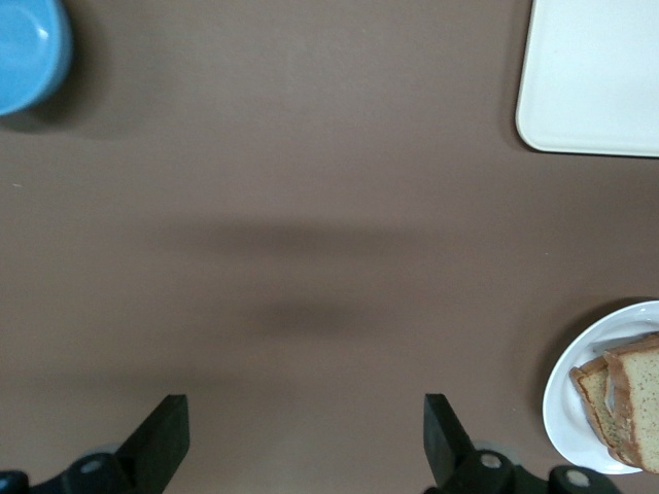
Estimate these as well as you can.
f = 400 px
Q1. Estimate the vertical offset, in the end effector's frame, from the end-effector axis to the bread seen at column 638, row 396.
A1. 4.1 in down

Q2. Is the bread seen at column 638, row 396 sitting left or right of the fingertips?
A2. right

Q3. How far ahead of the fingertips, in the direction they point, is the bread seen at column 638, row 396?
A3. about 9.0 in

